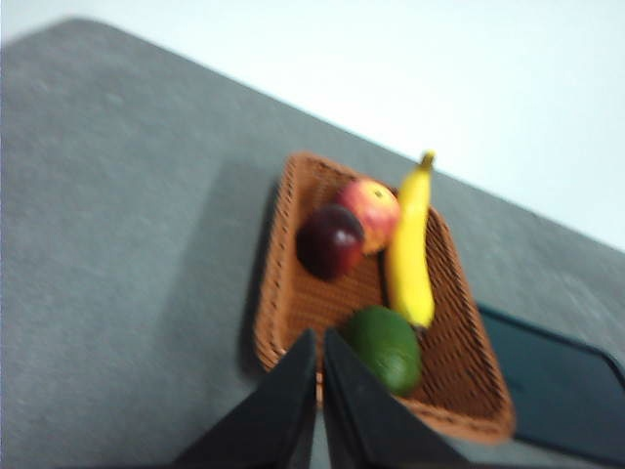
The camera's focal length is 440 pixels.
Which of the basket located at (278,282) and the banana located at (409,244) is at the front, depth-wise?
the basket
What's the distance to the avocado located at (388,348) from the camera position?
about 30.7 cm
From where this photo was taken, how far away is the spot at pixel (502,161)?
about 79.3 cm
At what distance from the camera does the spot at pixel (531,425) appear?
about 40.6 cm
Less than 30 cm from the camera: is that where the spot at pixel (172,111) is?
no
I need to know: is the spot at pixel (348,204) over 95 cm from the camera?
no
